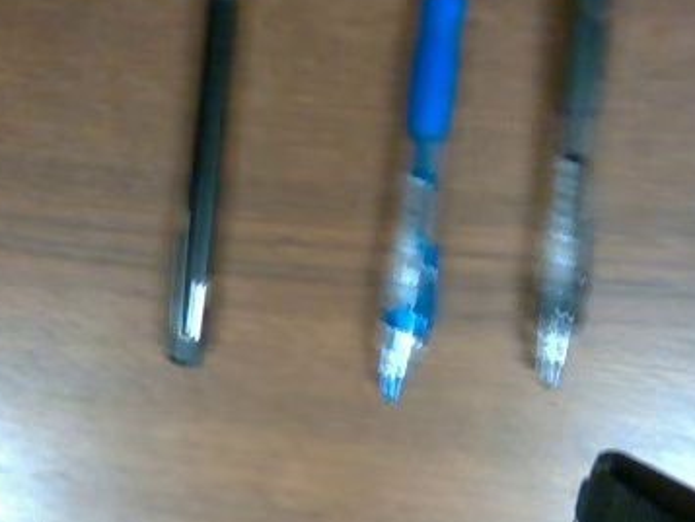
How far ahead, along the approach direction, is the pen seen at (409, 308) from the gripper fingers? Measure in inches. 4.3 in
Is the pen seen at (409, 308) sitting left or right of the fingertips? right
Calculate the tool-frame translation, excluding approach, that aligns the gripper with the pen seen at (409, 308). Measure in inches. right: 1.6 in / down: 1.2 in
